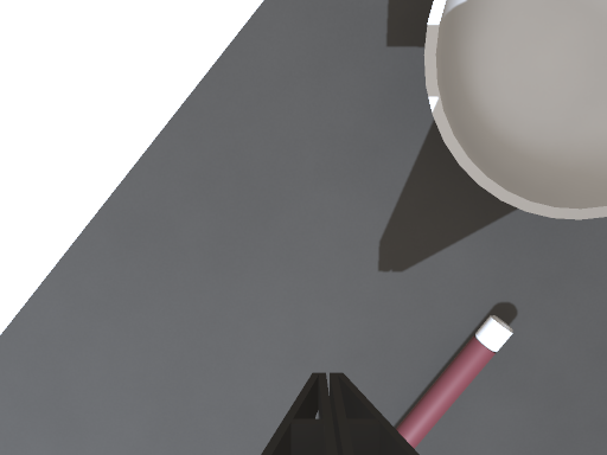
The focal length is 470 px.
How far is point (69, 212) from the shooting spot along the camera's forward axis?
15.2cm

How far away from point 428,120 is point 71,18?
0.368ft

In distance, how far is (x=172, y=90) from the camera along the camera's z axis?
0.145 metres

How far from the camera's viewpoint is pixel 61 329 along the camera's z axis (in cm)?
15.8

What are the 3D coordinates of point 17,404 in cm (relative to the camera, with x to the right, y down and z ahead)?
(-10.0, 6.2, 16.4)

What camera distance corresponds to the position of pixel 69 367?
16.1 centimetres

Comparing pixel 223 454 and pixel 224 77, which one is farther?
pixel 223 454

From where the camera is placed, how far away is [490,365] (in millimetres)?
162

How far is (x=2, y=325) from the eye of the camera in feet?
0.524

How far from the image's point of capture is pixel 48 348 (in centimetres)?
15.9

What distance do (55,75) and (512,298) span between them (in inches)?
6.42

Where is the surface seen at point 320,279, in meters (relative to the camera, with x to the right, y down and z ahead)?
(0.006, 0.017, 0.155)

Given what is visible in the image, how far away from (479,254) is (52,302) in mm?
143

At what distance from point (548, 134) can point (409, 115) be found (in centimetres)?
4.2

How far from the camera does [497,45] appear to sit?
5.40 inches

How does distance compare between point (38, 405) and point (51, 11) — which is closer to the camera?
point (51, 11)

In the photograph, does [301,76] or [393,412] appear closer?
[301,76]
